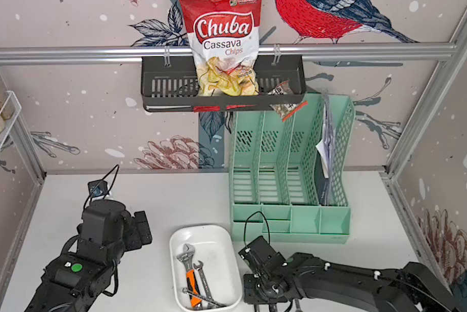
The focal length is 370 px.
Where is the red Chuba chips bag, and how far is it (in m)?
(222, 28), 0.819 m
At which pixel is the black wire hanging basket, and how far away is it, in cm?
(168, 82), 96.5 cm
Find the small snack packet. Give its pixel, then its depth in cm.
(284, 110), 91.5 cm
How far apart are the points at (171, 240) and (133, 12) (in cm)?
57.7
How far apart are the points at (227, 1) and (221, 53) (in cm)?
10.5
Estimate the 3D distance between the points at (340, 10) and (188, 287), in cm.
78.3
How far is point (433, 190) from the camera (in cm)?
109.1
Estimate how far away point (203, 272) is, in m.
0.984
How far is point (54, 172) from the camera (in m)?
1.256
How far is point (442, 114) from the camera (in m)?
1.032
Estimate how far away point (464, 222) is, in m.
0.990
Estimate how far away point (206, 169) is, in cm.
128.1
